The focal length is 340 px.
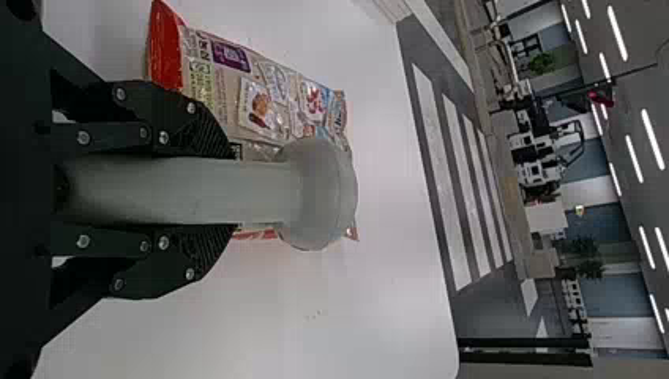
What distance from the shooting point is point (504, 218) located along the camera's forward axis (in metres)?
6.001

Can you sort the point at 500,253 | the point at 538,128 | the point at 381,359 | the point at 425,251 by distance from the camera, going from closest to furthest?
the point at 381,359, the point at 425,251, the point at 500,253, the point at 538,128

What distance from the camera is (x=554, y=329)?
8.454m

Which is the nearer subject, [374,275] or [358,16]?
[374,275]

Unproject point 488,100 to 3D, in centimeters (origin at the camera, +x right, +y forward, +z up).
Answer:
(290.0, 667.4, 171.6)

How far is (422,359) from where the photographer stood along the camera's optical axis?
19.35 inches

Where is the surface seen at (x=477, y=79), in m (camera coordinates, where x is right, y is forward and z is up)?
(2.569, 6.386, 2.026)

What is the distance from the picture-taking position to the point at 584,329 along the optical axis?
40.216 ft

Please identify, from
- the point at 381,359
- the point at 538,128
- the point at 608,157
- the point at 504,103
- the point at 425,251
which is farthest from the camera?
the point at 608,157

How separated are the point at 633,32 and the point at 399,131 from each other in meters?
8.114

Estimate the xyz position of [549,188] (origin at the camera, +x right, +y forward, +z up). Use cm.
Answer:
(578.2, 938.2, -2.0)

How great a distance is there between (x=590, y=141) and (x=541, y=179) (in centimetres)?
668.8

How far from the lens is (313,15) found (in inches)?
18.30

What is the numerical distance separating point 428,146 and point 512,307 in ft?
10.154

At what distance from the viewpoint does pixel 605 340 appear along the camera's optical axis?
11945 millimetres

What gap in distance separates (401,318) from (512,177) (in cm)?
753.0

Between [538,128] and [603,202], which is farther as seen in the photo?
[603,202]

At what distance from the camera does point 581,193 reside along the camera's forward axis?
12.885m

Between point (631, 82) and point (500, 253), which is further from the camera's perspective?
point (631, 82)

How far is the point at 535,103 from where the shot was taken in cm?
901.3

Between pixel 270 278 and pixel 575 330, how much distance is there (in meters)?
15.639

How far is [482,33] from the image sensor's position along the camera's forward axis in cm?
709.7

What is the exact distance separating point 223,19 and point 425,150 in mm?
2966
